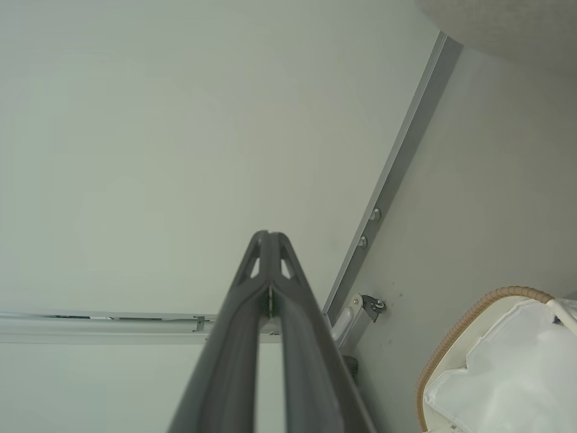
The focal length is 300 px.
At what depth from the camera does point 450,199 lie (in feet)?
2.063

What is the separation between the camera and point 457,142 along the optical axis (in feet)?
2.045

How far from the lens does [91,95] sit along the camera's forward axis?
1.663 feet

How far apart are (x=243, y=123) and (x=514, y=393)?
2.031 ft

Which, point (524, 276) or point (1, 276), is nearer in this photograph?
point (524, 276)

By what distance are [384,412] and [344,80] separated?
0.796 metres

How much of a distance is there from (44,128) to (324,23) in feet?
1.837

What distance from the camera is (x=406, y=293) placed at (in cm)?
72.9

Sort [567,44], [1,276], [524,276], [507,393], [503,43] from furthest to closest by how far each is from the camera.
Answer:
[1,276]
[524,276]
[507,393]
[503,43]
[567,44]

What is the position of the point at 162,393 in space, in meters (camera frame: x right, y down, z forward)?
(-0.290, 0.410, 0.652)

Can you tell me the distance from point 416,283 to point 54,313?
963 mm

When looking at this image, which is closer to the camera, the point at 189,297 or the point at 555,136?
the point at 555,136

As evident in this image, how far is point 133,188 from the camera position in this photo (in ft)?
2.045

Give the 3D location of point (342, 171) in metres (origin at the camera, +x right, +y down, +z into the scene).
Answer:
(0.126, -0.106, 0.711)

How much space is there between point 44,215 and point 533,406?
923mm

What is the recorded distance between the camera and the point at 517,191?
1.641 ft

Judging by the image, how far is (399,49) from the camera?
58.2 cm

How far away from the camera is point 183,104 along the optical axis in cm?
55.8

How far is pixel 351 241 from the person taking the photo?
842 mm

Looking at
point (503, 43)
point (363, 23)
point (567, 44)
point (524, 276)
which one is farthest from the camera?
point (363, 23)

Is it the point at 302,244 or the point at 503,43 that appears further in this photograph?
the point at 302,244

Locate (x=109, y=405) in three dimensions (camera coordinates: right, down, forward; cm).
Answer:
(-38.7, 41.2, 59.6)

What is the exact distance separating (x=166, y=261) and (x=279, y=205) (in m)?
0.333
